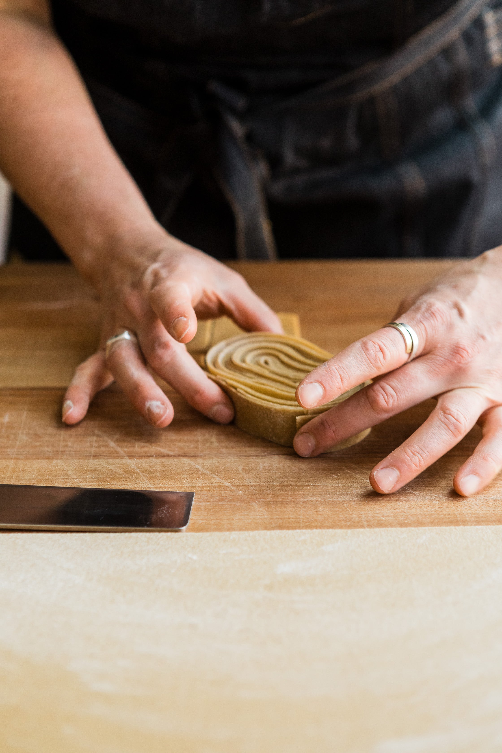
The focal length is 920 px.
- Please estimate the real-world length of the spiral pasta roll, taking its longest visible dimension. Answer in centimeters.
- It's about 9.5 cm long.
